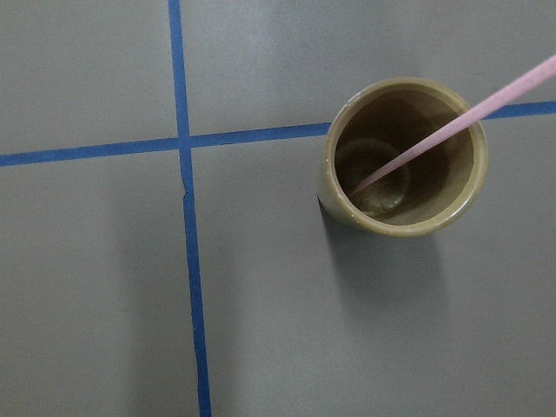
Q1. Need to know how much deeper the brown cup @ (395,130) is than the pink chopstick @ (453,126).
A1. About 0.084 metres

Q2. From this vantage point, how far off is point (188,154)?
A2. About 0.344 metres

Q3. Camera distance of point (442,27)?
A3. About 0.334 metres

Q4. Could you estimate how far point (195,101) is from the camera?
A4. About 0.344 metres

